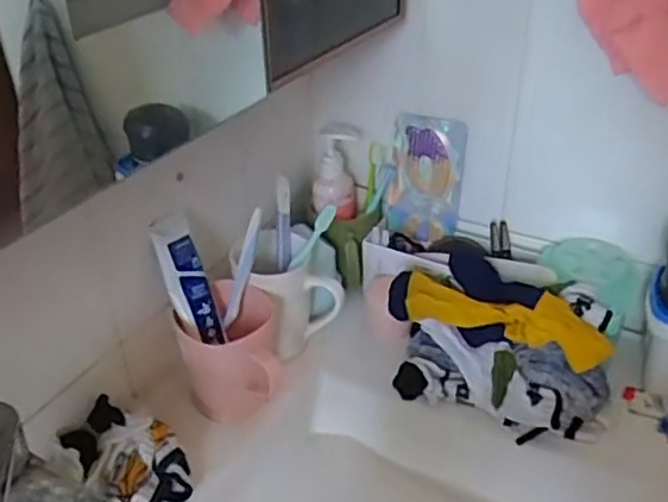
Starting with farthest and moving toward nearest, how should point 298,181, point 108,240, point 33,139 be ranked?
point 33,139 > point 298,181 > point 108,240

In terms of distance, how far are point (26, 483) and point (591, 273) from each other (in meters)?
0.538

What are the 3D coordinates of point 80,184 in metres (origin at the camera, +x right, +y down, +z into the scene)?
(-0.383, -0.099, 1.052)

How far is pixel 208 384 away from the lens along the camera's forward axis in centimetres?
62.8

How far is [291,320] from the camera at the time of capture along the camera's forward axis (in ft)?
2.276

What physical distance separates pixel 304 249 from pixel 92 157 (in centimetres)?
50.9

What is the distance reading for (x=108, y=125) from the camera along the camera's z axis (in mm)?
1009

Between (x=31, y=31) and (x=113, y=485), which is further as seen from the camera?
(x=31, y=31)

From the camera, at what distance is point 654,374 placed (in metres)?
0.651

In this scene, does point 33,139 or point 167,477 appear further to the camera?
point 33,139

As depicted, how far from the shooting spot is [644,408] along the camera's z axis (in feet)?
2.144

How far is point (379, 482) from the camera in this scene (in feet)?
2.211

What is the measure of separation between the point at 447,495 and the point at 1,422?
405mm

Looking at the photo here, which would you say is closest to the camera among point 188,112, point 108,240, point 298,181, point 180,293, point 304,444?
point 108,240

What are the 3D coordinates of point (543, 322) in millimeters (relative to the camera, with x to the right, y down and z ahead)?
(184, 63, 613)

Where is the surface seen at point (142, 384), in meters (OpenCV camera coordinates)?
(-0.176, 0.122, 0.638)

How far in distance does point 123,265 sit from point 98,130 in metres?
0.503

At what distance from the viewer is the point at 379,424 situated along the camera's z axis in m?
0.702

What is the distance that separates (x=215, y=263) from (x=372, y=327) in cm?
18.7

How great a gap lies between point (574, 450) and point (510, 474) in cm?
6.1

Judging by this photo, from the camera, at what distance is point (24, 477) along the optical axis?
0.431m

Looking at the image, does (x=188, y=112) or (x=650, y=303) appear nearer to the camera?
(x=650, y=303)

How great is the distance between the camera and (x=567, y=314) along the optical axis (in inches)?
24.32
